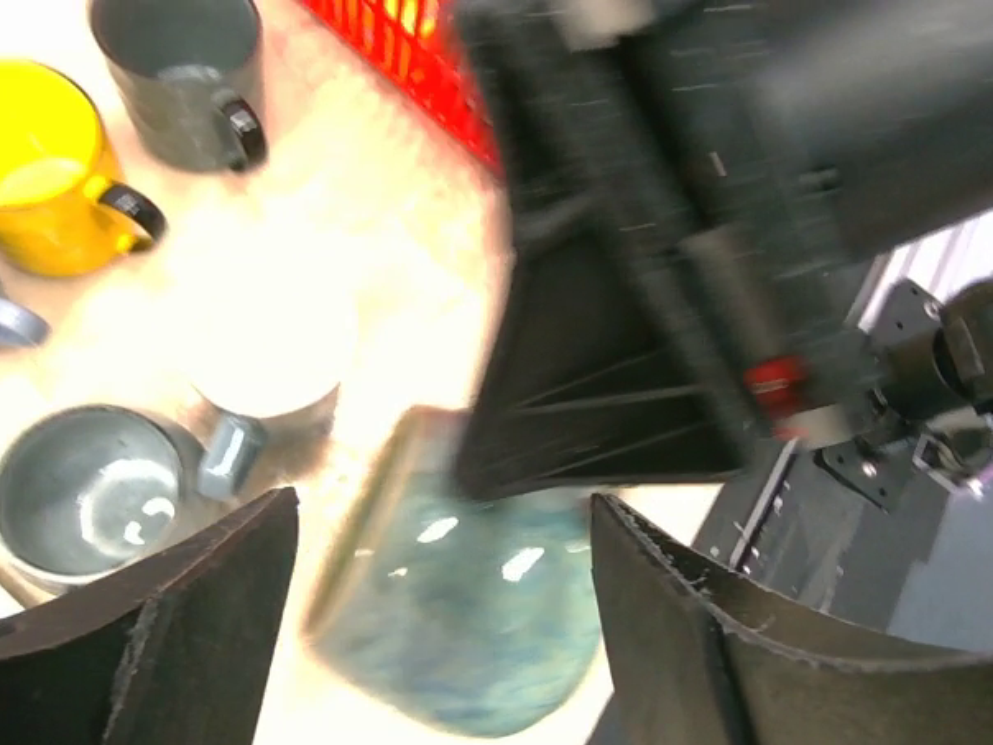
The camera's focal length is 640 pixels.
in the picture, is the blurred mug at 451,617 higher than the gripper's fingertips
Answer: No.
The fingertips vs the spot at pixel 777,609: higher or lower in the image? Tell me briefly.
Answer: In the image, the fingertips appear higher than the spot at pixel 777,609.
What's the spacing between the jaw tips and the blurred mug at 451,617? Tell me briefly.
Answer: The separation between the fingertips and the blurred mug at 451,617 measures 1.8 inches.
